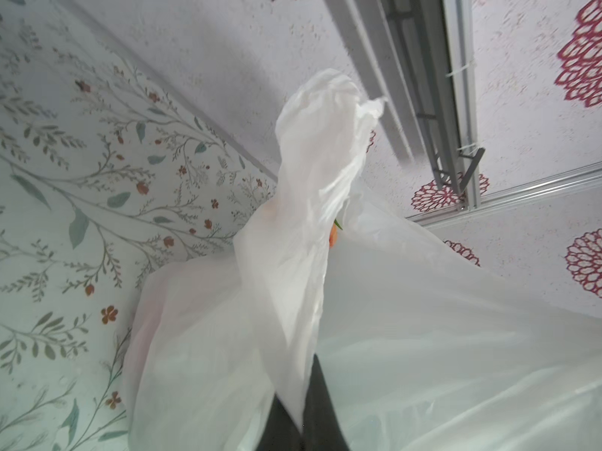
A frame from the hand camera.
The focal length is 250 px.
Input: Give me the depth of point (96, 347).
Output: 255 millimeters
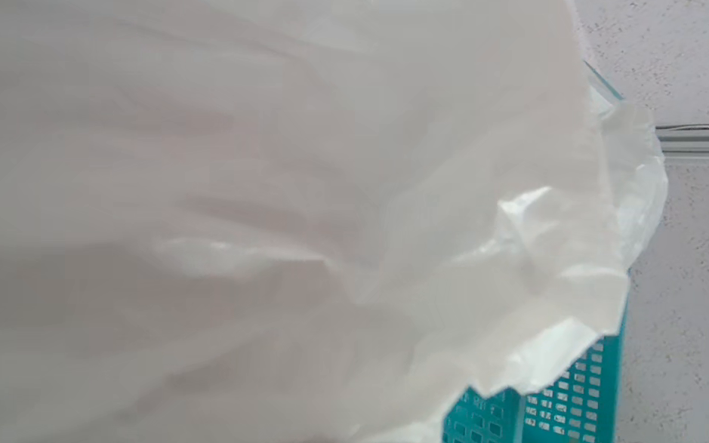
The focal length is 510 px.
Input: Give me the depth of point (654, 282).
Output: 804 millimeters
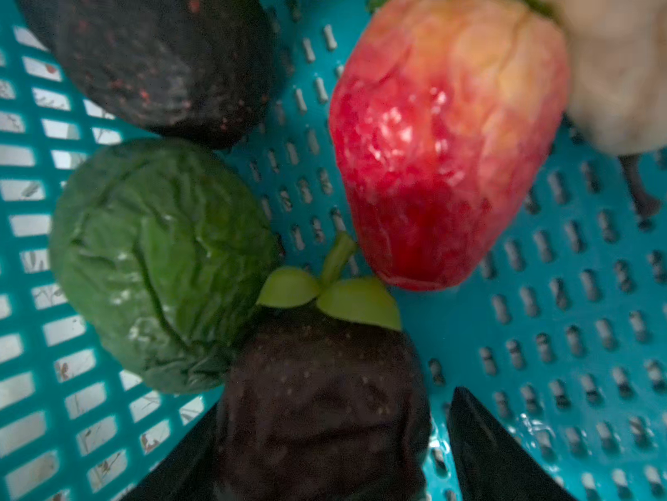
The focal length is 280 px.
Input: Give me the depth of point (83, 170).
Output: 71 millimeters
